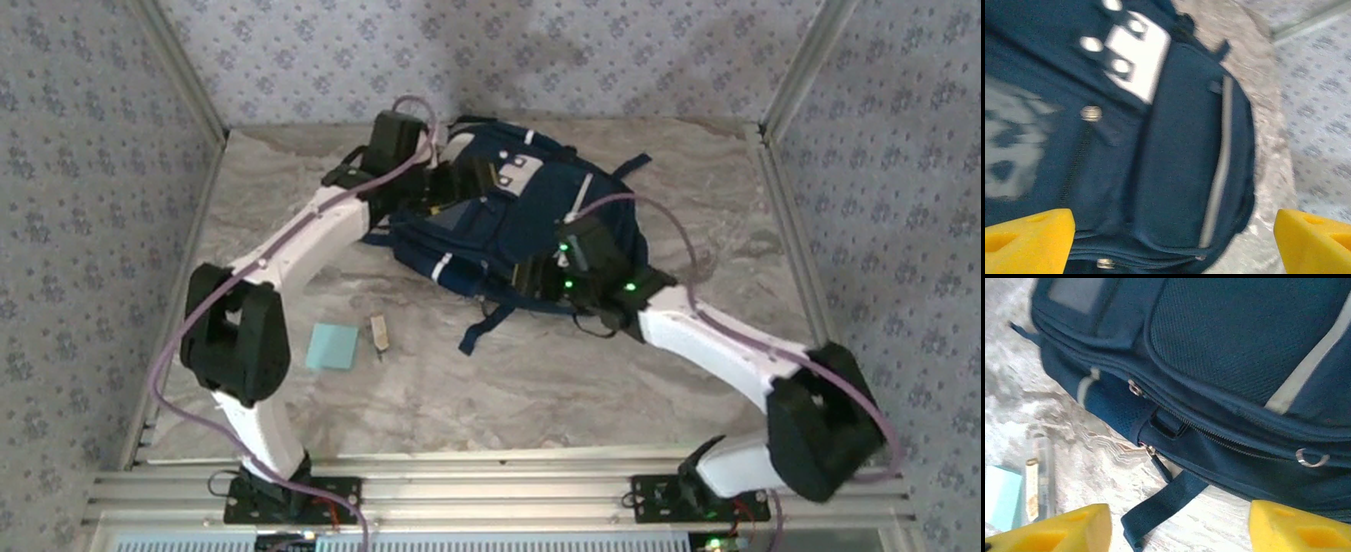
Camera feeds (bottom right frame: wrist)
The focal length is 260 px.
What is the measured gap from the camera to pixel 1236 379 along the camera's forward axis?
137 millimetres

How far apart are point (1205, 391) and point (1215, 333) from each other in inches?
1.38

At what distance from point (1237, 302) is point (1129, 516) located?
188 millimetres

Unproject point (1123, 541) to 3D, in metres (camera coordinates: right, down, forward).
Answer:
(-0.043, 0.124, 0.257)

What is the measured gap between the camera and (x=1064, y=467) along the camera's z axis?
32.0 centimetres

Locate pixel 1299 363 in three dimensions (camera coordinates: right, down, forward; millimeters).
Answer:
(63, -25, 123)

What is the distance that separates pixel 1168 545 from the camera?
0.757ft

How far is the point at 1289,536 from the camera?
0.065m

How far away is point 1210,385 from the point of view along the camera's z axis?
0.143 m

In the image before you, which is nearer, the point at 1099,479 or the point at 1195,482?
the point at 1195,482

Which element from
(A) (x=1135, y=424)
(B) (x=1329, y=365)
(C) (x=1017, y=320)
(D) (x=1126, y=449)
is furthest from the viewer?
(C) (x=1017, y=320)

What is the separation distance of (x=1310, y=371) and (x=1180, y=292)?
95mm

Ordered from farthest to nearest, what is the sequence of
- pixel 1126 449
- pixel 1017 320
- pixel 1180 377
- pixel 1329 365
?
pixel 1017 320
pixel 1126 449
pixel 1180 377
pixel 1329 365

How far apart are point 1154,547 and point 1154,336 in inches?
7.26

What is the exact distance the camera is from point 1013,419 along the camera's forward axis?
0.397m

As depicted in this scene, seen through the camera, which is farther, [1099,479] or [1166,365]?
[1099,479]

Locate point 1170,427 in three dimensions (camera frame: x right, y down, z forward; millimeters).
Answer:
(2, 10, 199)

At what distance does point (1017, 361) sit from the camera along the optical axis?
414 mm

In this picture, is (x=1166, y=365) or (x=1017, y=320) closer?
(x=1166, y=365)

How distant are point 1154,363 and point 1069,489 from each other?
0.210 meters

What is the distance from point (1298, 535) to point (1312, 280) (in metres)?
0.121

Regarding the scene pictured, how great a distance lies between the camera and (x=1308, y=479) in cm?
14.0

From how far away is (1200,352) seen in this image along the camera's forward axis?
15.2 cm
